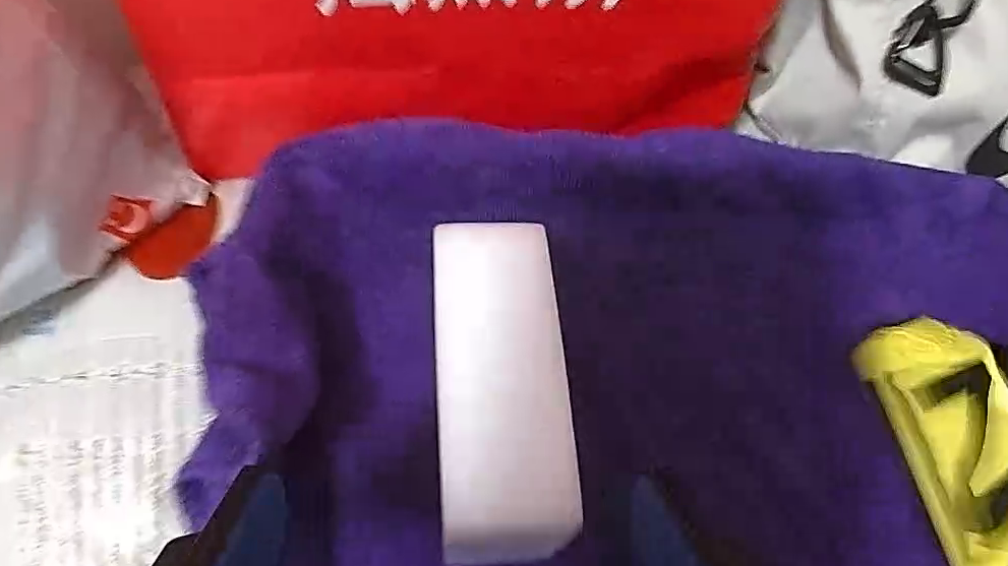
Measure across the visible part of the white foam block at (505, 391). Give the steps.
True span ≈ 3.0 cm
Opposite edges: (435, 395), (568, 389)
Span in the image = √((568 - 435)² + (395 - 389)²) = 133 px
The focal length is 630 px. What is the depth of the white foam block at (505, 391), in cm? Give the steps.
Distance from the camera = focal length · true span / span in the image = 630 · 3.0 / 133 = 14.2 cm
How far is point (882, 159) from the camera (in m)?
0.221
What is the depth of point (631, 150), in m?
0.205
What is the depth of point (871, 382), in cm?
18.9
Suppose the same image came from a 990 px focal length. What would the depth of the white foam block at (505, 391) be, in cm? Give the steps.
Distance from the camera = focal length · true span / span in the image = 990 · 3.0 / 133 = 22.3 cm
